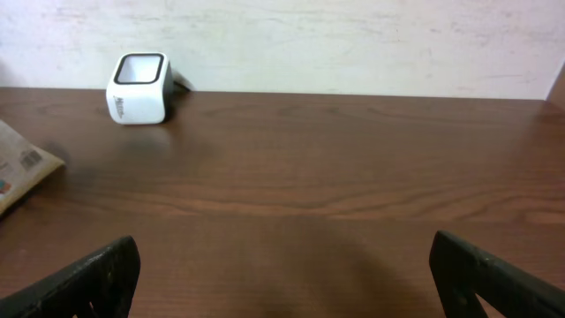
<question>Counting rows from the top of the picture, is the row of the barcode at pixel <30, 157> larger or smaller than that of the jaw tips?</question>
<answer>Smaller.</answer>
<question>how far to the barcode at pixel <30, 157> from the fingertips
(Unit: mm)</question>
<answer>388 millimeters.</answer>
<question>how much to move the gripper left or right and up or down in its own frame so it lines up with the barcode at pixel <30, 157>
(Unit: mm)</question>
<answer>300 millimeters left, then 70 millimeters down.</answer>
